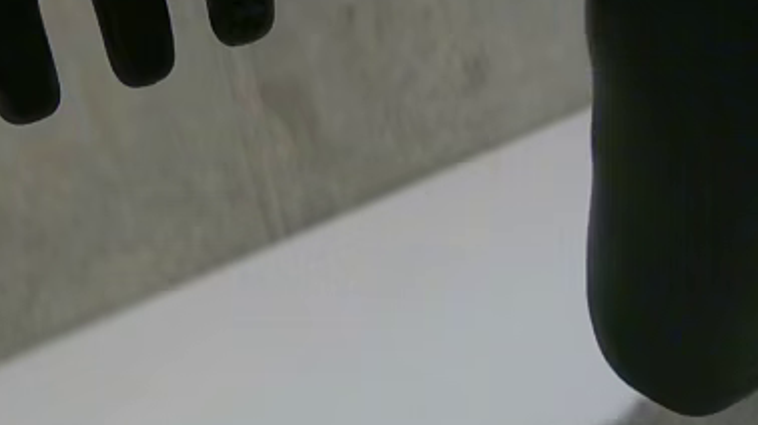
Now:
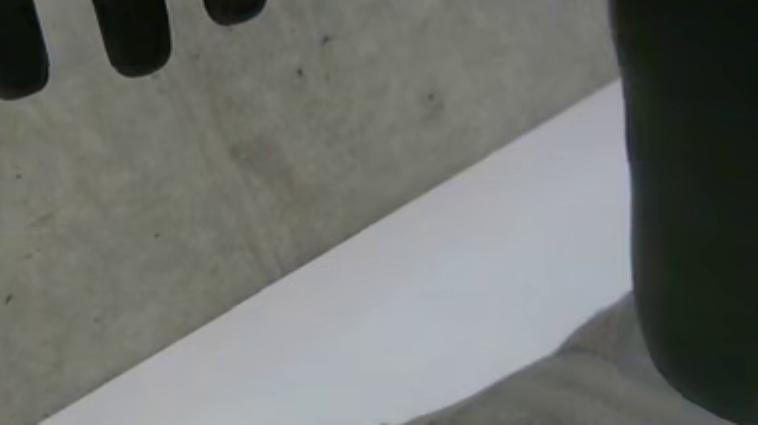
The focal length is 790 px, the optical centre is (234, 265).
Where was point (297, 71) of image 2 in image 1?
[348, 10]
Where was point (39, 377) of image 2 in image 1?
[5, 313]
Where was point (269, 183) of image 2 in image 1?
[293, 131]
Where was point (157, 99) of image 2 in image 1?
[190, 13]
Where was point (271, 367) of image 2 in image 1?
[290, 359]
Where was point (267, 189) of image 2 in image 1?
[290, 138]
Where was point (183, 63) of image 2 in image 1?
out of view
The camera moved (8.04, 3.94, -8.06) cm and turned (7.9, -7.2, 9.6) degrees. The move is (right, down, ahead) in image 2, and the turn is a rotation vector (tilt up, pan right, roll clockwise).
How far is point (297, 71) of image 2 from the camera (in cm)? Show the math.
In image 1: (348, 10)
Lens distortion: small
Corrected for the turn = (348, 10) rotated by (-7.9, 7.2, -9.6) degrees = (410, 98)
Parallax in x = 410 − 297 = 113 px
Pixels from centre = 410 − 234 = 176 px
Depth = (focal length × move right − pixels from centre × move ahead) ÷ parallax = (790 × 8.04 − 176 × (-8.06)) ÷ 113 = (6351.6 − (-1418.56)) ÷ 113 = 7770.16 ÷ 113 = 68.8 cm
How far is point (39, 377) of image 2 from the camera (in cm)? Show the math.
In image 1: (5, 313)
Lens distortion: small
Corrected for the turn = (5, 313) rotated by (-7.9, 7.2, -9.6) degrees = (126, 450)
Parallax in x = 126 − 39 = 87 px
Pixels from centre = 126 − 234 = -108 px
Depth = (focal length × move right − pixels from centre × move ahead) ÷ parallax = (790 × 8.04 − (-108) × (-8.06)) ÷ 87 = (6351.6 − 870.48) ÷ 87 = 5481.12 ÷ 87 = 63.0 cm
